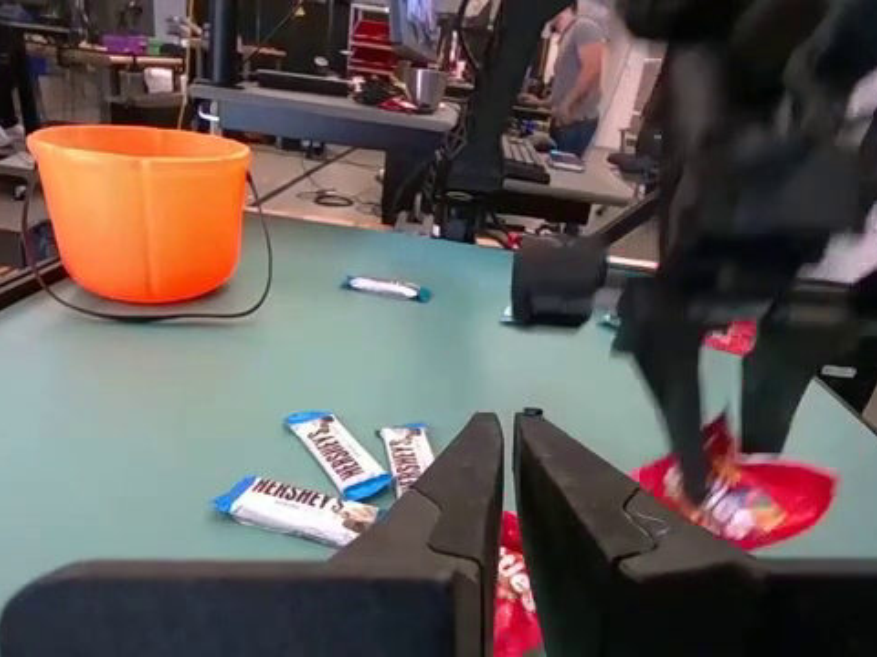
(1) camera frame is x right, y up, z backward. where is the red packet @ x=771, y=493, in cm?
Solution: 12.0, -6.0, -22.2
